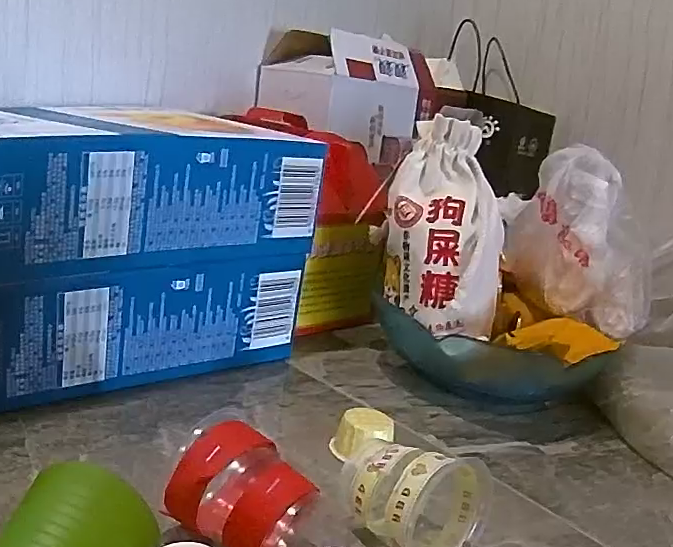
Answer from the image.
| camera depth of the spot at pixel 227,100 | 36.0in |
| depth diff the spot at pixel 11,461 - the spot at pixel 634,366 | -8.6in |
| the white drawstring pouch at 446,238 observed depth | 25.1in |
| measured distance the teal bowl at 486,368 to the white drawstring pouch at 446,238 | 4.5in |
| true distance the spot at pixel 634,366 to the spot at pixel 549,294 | 4.2in |
